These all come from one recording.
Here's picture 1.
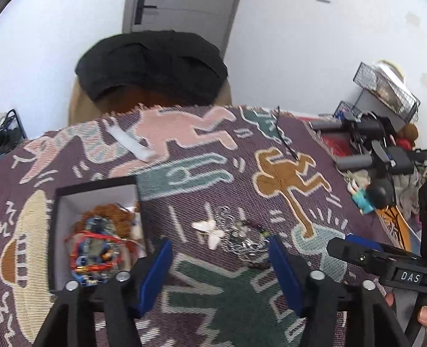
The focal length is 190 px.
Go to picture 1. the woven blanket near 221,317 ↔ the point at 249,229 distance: 12 centimetres
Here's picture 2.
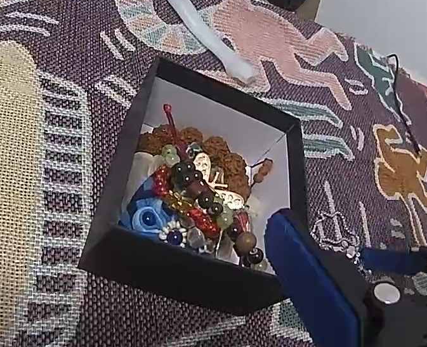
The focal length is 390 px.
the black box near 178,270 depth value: 18 centimetres
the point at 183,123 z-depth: 25 centimetres
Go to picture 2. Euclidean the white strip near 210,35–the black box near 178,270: 25 centimetres
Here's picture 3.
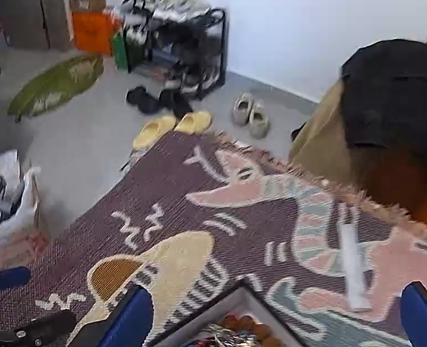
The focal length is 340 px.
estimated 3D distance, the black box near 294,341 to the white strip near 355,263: 14 centimetres
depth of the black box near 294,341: 29 centimetres
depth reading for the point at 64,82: 216 centimetres
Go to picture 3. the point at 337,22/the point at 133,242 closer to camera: the point at 133,242
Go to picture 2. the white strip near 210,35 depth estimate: 35 centimetres
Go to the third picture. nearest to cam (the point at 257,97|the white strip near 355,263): the white strip near 355,263
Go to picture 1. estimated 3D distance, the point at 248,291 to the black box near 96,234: 18 centimetres
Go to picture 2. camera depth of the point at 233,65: 34 centimetres
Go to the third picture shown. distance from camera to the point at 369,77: 52 centimetres
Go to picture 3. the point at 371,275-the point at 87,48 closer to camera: the point at 371,275
